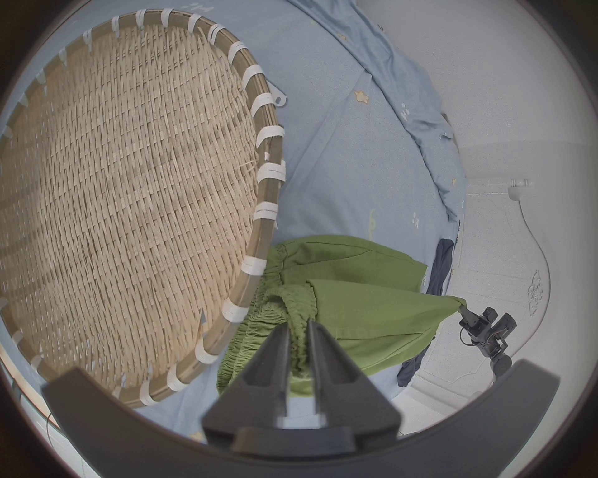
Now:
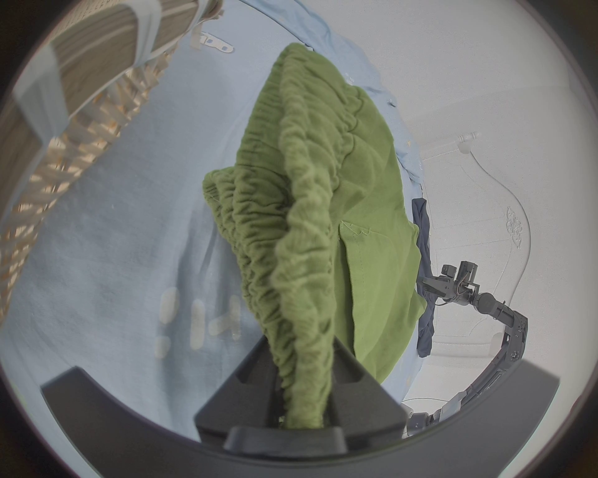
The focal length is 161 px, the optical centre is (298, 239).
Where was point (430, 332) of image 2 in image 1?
[415, 367]
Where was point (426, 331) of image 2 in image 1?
[411, 364]
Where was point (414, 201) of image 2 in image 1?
[442, 241]
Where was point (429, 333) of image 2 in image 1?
[413, 367]
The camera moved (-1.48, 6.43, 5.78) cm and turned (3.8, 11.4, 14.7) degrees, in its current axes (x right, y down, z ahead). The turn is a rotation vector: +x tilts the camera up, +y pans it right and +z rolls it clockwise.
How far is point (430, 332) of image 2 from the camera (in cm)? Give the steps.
Same point in image 1: (415, 367)
Lens distortion: too large to triangulate
Depth by eye ≈ 45.9 cm
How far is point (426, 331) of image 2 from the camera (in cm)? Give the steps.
Same point in image 1: (411, 364)
Lens distortion: too large to triangulate
Depth by eye ≈ 45.0 cm
